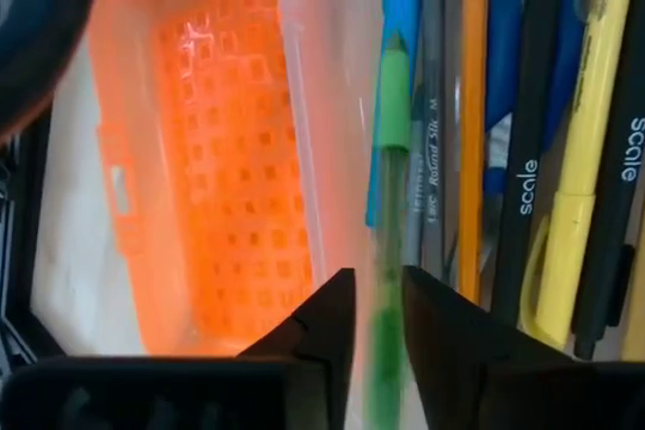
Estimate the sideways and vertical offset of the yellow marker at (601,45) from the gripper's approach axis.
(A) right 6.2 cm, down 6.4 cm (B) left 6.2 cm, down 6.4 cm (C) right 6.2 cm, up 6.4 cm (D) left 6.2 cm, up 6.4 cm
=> C
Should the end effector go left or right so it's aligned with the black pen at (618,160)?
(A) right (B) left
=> A
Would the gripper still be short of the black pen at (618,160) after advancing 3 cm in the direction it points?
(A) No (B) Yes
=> A
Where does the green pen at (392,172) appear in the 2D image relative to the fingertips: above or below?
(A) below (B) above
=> B
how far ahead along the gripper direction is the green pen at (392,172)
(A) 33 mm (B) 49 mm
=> B
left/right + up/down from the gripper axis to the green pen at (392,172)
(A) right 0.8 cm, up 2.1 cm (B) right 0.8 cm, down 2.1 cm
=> A
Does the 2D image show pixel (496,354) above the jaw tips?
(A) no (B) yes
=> A
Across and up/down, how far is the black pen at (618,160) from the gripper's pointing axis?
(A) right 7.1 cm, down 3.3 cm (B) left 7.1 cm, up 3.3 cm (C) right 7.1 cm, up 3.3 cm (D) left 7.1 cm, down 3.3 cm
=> C
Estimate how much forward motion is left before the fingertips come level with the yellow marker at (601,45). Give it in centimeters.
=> 2.2 cm
